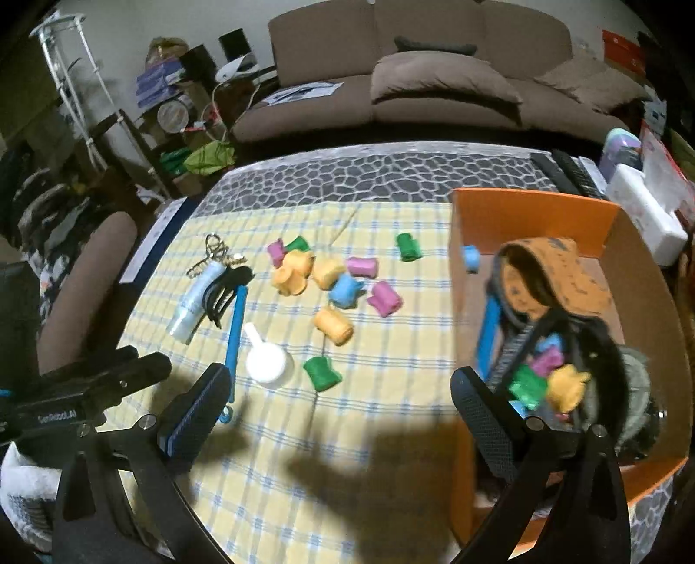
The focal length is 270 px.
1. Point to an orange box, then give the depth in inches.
(534, 217), 9.1 inches
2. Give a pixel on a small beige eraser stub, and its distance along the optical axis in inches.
Not in the image.
